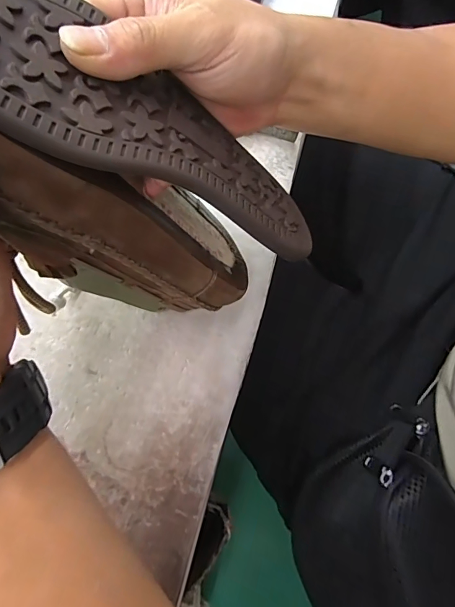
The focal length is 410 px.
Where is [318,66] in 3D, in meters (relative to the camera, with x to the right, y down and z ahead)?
(0.051, -0.134, 0.209)

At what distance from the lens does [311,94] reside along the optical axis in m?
0.221

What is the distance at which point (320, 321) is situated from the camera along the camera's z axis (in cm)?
45.2

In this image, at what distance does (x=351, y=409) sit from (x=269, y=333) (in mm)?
109

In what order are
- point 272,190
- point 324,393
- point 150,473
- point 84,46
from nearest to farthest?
point 84,46, point 272,190, point 150,473, point 324,393

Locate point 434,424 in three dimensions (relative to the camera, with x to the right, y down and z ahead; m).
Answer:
(0.161, 0.088, 0.353)

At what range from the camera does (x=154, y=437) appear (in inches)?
11.53

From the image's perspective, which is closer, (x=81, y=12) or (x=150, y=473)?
(x=81, y=12)

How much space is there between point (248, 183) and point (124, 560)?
0.594ft

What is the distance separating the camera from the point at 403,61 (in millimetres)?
230

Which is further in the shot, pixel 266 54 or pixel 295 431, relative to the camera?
pixel 295 431

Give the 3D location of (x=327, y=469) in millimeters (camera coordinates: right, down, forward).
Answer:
(83, 134, 385)

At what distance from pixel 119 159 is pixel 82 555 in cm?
14.5

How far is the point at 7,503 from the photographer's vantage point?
0.149 m

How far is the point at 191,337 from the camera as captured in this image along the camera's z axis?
311mm

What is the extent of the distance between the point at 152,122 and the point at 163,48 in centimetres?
3.1

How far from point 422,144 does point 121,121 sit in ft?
0.754

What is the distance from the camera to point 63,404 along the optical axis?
0.293 m

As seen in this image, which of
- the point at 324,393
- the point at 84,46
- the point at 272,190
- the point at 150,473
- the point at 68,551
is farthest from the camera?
the point at 324,393

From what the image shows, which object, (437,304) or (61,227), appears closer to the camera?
(61,227)

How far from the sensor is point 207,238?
25.3cm

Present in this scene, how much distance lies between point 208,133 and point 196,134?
1.4 centimetres

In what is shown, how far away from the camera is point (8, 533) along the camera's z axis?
0.147 m
